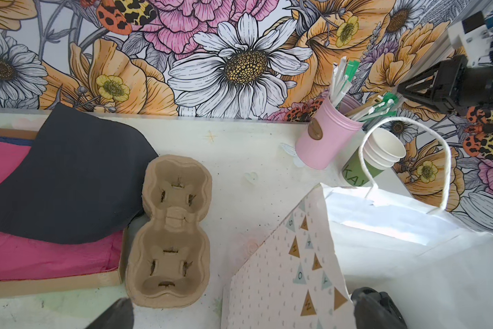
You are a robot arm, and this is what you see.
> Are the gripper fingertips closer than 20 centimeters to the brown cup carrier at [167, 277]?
No
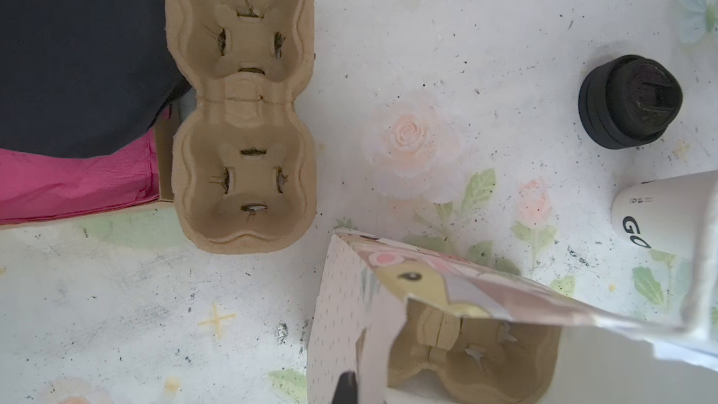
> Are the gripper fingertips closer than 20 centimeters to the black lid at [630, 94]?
No
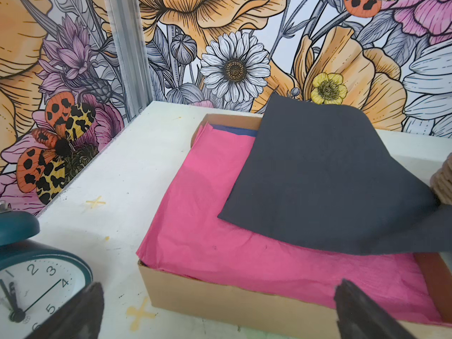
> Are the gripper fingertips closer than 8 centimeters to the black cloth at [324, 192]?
No
